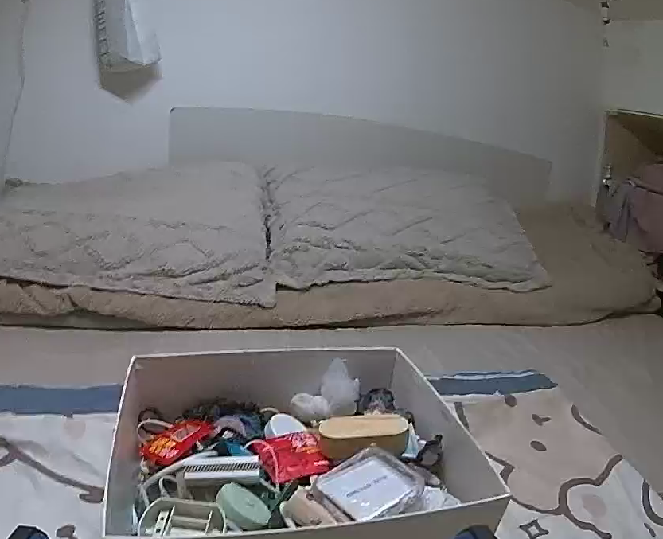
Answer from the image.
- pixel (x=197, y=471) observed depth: 0.37 m
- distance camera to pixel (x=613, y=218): 1.49 m
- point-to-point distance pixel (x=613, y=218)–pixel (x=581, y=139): 0.28 m
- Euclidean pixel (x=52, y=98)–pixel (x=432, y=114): 1.01 m
